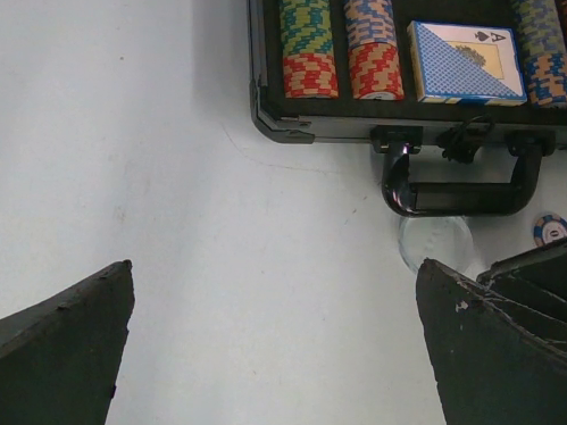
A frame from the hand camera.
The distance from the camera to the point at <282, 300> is 14.4 inches.
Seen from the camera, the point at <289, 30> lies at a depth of 14.0 inches.
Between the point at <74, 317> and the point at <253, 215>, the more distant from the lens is the point at <253, 215>.
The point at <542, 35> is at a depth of 15.7 inches.
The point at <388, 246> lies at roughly 15.6 inches from the camera.
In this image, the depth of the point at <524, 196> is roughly 15.9 inches.
